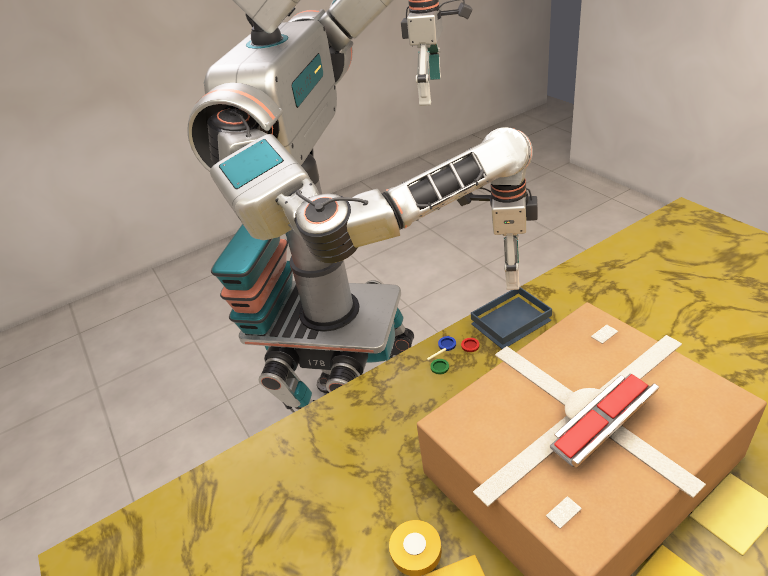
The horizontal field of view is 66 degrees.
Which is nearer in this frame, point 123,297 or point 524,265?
point 524,265

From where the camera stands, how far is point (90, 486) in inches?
85.56

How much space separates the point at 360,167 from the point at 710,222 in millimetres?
2336

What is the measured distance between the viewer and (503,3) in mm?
3673

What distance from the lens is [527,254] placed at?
292.1cm

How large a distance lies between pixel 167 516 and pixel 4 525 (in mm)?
1349

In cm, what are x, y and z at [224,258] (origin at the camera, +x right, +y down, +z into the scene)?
(-47.0, -8.7, 173.7)

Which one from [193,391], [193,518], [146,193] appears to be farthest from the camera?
[146,193]

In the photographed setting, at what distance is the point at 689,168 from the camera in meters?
2.896

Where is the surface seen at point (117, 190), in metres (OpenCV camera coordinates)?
(-1.337, -0.489, 2.957)

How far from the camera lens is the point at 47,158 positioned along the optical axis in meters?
2.719

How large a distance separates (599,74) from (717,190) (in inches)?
33.70

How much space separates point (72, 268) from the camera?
3.022m

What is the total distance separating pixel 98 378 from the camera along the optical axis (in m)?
2.621

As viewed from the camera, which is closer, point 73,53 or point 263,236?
point 263,236

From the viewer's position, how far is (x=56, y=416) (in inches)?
97.36

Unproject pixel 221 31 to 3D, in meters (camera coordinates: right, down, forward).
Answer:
(-0.789, -1.246, 2.861)

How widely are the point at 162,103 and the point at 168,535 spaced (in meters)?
2.310

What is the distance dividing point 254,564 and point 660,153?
9.180ft

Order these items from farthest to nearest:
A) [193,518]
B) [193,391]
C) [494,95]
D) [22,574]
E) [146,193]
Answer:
[494,95] > [146,193] > [193,391] > [22,574] > [193,518]

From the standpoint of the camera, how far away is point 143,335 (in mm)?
2815

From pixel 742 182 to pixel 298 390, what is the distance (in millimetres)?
2233

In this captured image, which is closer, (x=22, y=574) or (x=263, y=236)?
(x=263, y=236)
